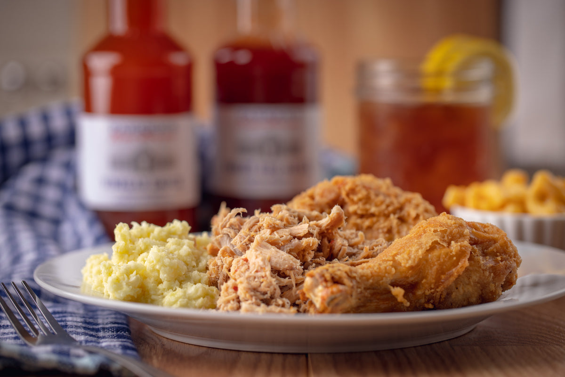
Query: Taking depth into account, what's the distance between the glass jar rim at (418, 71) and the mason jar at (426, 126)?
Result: 3.8cm
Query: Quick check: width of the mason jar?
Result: 9.7cm
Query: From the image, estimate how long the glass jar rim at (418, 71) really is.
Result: 9.3cm
